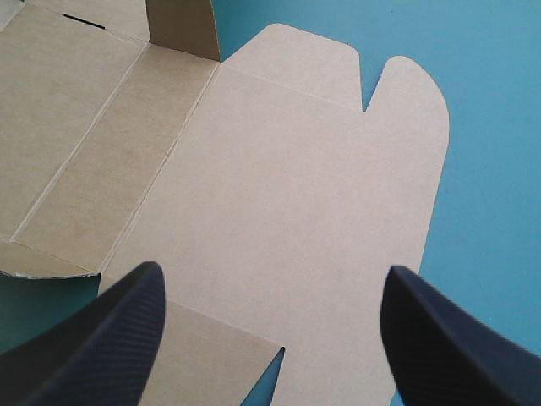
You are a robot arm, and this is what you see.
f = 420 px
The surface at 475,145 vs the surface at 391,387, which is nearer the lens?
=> surface at 391,387
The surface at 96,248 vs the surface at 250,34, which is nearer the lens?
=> surface at 96,248
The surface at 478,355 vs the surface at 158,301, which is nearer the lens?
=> surface at 478,355
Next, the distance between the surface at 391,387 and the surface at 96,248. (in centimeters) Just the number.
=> 30.1
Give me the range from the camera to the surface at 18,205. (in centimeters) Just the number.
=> 42.5
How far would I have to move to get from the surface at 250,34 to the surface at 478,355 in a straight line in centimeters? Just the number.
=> 51.7
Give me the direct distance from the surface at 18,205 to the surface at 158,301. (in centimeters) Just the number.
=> 38.3
